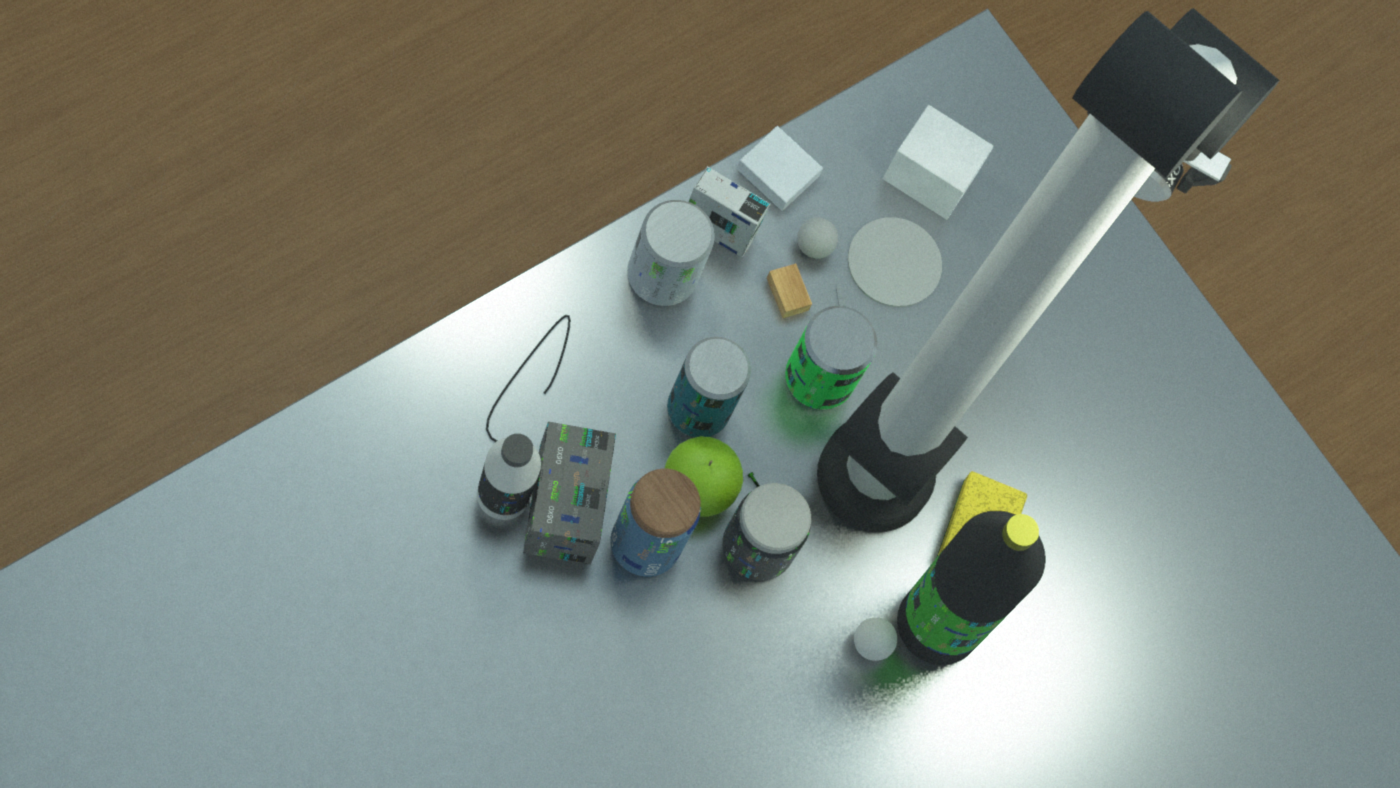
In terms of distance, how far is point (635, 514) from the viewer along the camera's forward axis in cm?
267.0

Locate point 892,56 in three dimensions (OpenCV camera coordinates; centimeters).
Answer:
(26.7, -46.9, 389.9)

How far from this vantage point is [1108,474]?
2914 millimetres

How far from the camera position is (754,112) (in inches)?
150.91

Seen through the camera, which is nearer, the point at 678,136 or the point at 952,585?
the point at 952,585

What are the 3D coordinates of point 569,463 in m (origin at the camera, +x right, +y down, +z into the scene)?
(-0.127, 0.068, 2.743)

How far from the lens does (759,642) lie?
2.788 meters

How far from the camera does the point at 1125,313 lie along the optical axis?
2.983m

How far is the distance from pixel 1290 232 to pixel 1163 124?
70.74 inches

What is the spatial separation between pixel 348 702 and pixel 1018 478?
72.6 cm

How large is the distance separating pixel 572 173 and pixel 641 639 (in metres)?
1.129

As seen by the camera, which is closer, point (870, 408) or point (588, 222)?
point (870, 408)

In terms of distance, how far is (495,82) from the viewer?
148.99 inches

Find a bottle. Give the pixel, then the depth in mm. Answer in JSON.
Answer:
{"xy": [508, 477], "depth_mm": 2689}

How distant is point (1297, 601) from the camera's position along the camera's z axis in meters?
2.900

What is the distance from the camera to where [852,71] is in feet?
12.731

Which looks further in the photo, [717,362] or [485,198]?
[485,198]

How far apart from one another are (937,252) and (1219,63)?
0.667m

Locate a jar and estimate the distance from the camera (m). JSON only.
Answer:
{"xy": [767, 531], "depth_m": 2.723}
